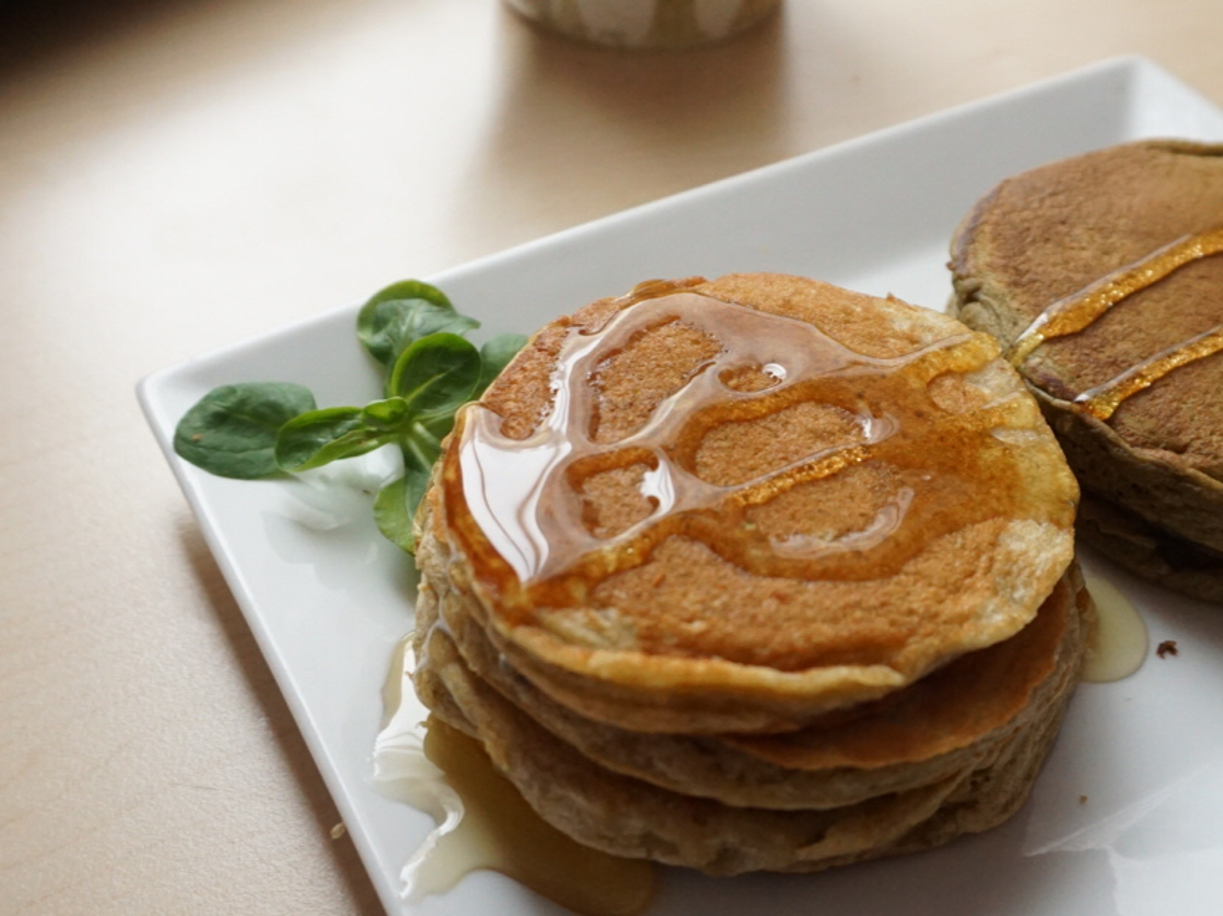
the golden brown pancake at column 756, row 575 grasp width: 100 mm
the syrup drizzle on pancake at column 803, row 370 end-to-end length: 88 mm
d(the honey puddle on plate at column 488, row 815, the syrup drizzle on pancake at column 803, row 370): 87 mm
